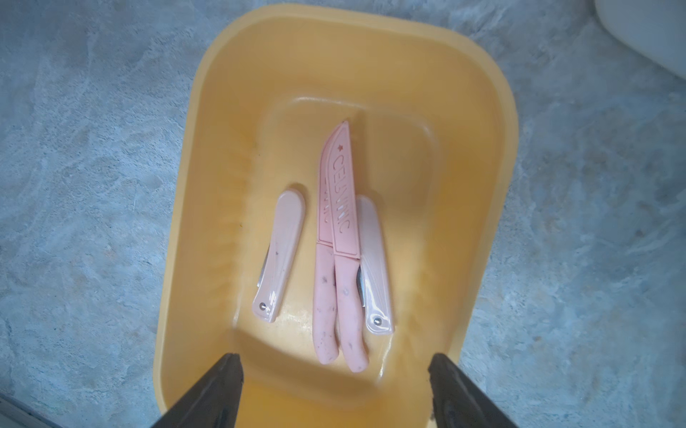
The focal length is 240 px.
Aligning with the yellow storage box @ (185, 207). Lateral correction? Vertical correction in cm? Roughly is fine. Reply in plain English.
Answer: Before approaching the yellow storage box, the arm must first move 9 centimetres left and 3 centimetres up.
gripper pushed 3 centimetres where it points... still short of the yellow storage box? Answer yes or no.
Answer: Yes.
